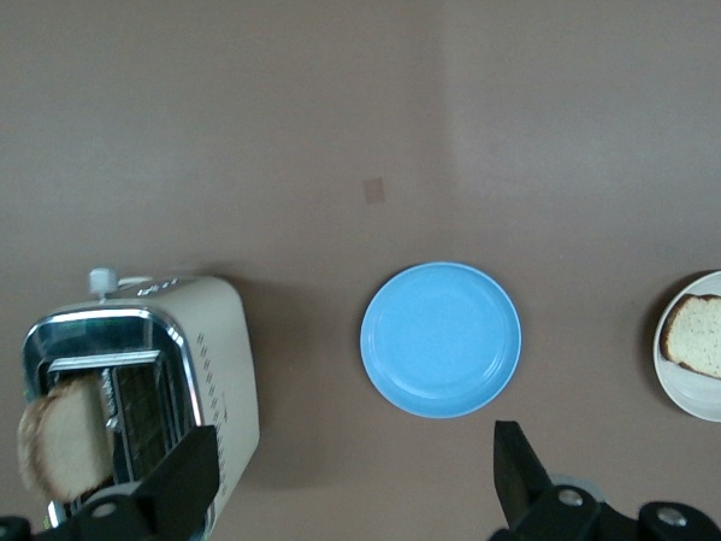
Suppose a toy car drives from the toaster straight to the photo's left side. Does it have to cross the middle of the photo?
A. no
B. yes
A
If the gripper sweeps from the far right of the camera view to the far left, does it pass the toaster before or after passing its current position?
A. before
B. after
B
